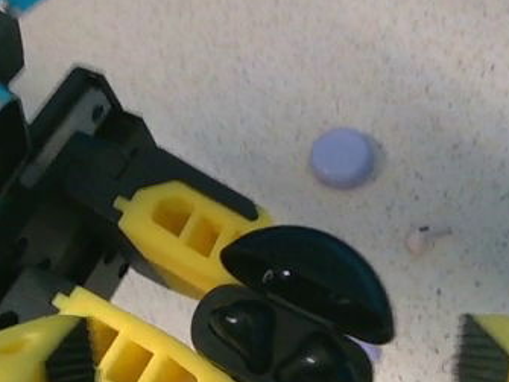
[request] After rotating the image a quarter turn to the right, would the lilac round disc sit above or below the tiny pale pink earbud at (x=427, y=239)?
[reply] Above
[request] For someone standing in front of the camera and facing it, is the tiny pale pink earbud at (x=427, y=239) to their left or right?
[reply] Left
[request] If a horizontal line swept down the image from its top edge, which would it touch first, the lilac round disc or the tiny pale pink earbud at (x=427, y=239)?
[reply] The lilac round disc
